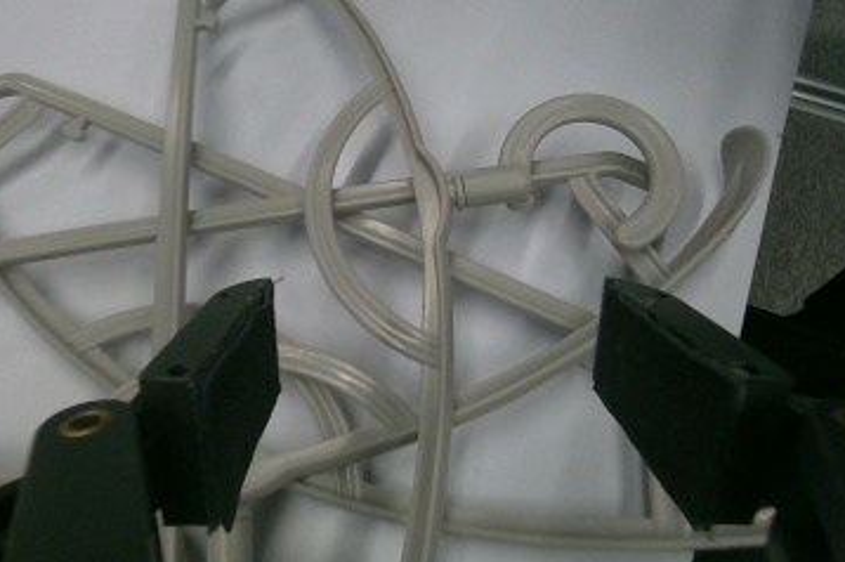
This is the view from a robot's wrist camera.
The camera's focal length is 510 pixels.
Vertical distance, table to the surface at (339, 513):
0 inches
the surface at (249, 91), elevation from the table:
0 inches
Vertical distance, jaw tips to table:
3 inches
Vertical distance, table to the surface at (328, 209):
1 inch
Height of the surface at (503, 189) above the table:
1 inch
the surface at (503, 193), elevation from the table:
1 inch
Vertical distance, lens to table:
7 inches
